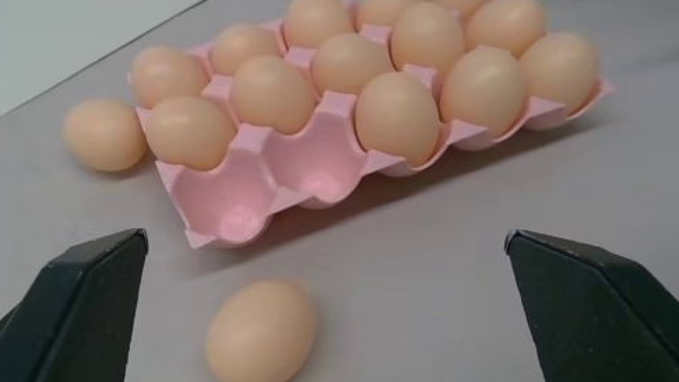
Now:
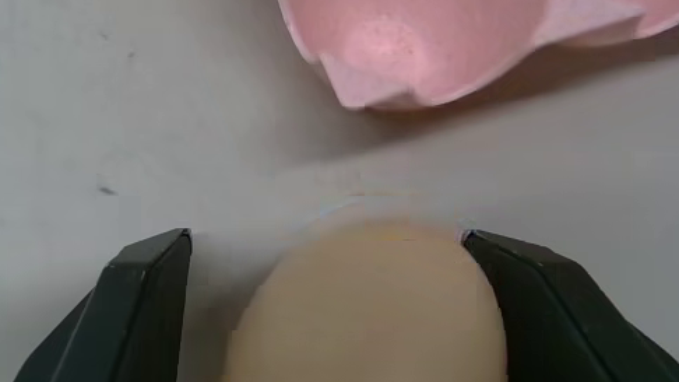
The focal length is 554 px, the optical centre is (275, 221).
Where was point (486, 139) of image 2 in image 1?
[282, 254]
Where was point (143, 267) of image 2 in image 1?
on the gripper
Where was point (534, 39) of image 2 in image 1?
[268, 211]
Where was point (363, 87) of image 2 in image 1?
[202, 239]
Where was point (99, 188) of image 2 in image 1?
hidden
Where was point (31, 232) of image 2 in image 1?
hidden
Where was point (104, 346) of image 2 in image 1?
on the gripper
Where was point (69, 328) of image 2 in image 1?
on the gripper
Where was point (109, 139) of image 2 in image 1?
hidden
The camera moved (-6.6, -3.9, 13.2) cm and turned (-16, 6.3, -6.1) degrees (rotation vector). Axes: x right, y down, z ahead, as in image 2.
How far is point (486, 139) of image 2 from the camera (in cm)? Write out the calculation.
Same point in image 1: (282, 254)
Lens distortion: small
Without the rotation = (282, 254) rotated by (16, -6.3, 6.1) degrees = (225, 94)
Disparity in x = 225 - 486 = -261 px
Pixels from centre = 225 - 275 = -50 px
Depth = (focal length * move right - pixels from centre * move ahead) / disparity = (554 * (-6.6) - (-50) * 13.2) / (-261) = (-3656.4 - (-660)) / (-261) = -2996.4 / (-261) = 11.5 cm
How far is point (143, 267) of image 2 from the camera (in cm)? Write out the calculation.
Same point in image 1: it moves with the camera, so can't triangulate
Depth by eye: about 8.2 cm
